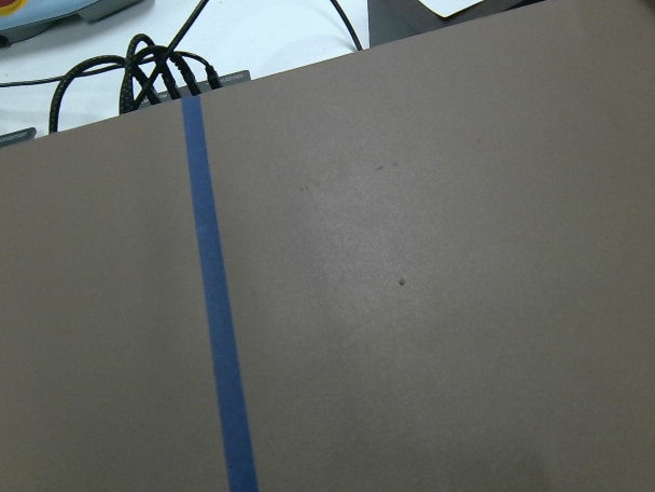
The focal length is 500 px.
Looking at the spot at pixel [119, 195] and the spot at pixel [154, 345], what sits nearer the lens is the spot at pixel [154, 345].
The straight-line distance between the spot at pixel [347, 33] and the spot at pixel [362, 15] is 2.3 centimeters.
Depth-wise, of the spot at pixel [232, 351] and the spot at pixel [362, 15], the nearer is the spot at pixel [232, 351].
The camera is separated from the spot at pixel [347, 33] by 43.6 centimeters.
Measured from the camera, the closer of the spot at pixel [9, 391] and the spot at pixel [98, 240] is the spot at pixel [9, 391].
